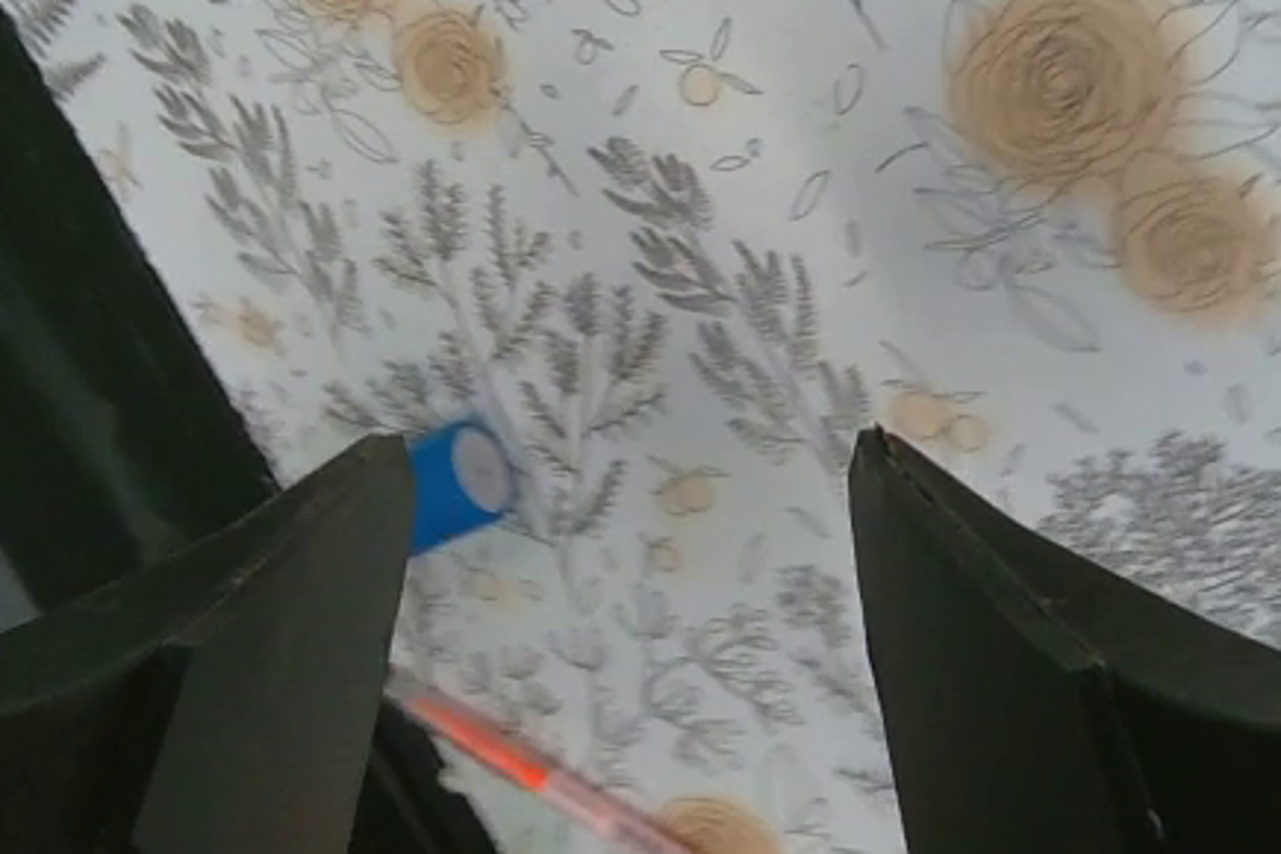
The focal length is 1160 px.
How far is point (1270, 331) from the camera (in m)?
0.23
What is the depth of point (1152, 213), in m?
0.23
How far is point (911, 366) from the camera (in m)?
0.26
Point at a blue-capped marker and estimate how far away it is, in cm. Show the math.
Location: (466, 475)
Opposite edges: (461, 422), (464, 531)
Apparent size = sqrt((464 - 461)^2 + (531 - 422)^2) = 109 px
Actual size: about 2.7 cm
Depth = focal length * actual size / apparent size = 1160 * 2.7 / 109 = 28.7 cm
